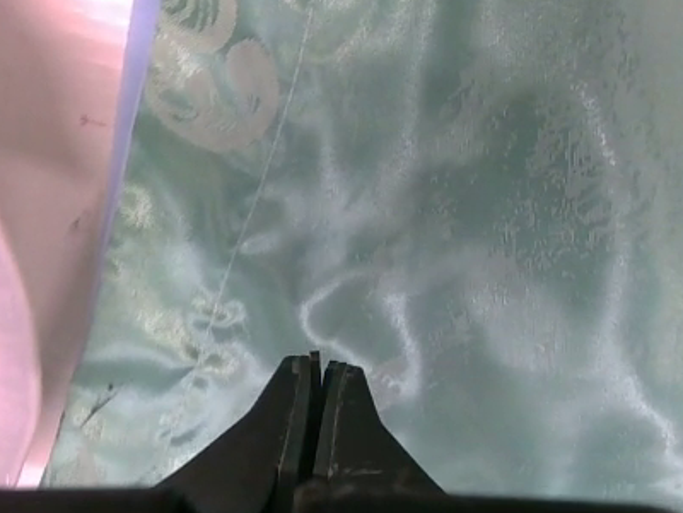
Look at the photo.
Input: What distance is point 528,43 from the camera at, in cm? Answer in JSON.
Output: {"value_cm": 13.5}
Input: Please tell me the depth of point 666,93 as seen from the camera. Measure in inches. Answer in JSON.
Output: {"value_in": 5.5}
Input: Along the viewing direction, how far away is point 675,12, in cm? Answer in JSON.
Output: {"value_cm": 13.2}
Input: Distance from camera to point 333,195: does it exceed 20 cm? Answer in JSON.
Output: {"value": false}
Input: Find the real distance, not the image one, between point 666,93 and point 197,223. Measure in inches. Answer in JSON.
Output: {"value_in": 4.1}
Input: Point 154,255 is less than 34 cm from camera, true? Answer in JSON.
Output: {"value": true}
